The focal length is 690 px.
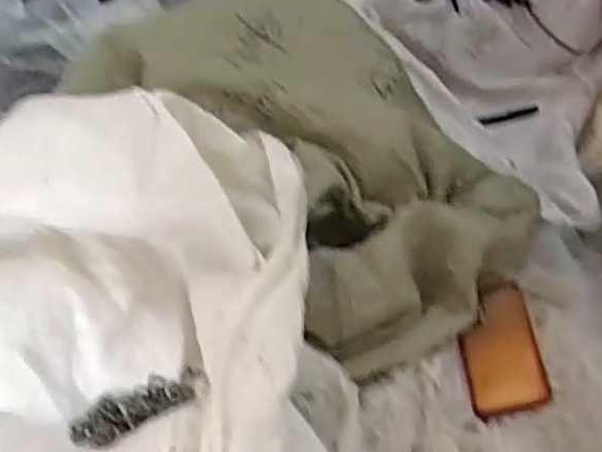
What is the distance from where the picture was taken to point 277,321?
62.1 centimetres

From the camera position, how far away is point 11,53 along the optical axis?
1.07 meters

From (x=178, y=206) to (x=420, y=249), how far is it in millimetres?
255

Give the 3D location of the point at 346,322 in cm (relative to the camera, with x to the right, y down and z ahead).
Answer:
(4.7, 10.0, 71.8)

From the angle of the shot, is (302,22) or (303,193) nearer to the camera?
(303,193)

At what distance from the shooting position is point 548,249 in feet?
2.58

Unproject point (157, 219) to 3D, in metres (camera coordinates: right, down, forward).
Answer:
(-0.141, -0.007, 0.672)

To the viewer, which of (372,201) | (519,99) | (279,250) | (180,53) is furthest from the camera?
(519,99)

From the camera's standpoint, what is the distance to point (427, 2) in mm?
1191

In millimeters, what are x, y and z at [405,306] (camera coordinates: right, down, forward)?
(111, 86, 734)

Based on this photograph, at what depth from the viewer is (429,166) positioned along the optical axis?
767 millimetres

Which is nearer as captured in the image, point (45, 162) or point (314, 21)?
point (45, 162)

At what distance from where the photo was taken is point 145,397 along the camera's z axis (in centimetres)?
67.9

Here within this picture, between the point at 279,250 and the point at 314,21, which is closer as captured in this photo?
the point at 279,250

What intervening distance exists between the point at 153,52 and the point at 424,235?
1.381 ft

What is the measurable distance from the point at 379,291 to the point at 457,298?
3.67 inches

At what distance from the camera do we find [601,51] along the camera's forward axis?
1255mm

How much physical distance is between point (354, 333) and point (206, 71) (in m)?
0.38

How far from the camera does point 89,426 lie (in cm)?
65.9

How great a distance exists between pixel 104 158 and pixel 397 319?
0.34m

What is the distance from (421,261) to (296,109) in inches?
8.81

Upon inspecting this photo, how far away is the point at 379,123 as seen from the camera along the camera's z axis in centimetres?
76.2

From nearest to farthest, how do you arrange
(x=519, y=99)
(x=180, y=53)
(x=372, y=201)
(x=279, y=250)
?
(x=279, y=250)
(x=372, y=201)
(x=180, y=53)
(x=519, y=99)
